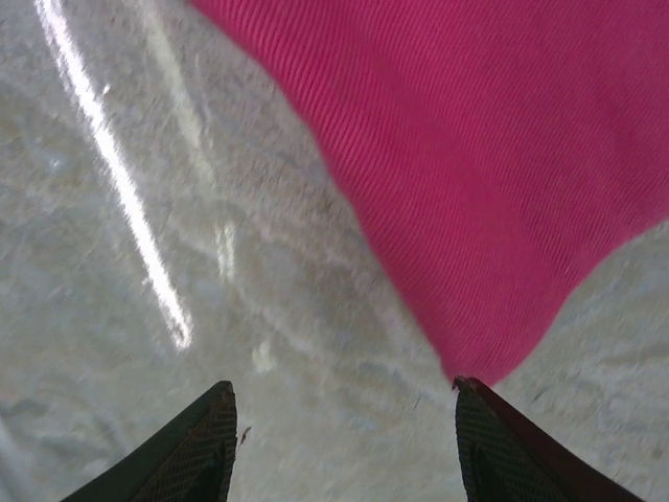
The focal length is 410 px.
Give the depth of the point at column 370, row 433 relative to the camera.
0.158 m

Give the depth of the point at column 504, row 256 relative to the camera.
0.131 m

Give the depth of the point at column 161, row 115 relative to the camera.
0.121 m

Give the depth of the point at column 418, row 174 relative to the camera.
0.121 m

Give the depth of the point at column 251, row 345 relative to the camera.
0.144 m

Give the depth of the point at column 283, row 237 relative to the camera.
0.134 m

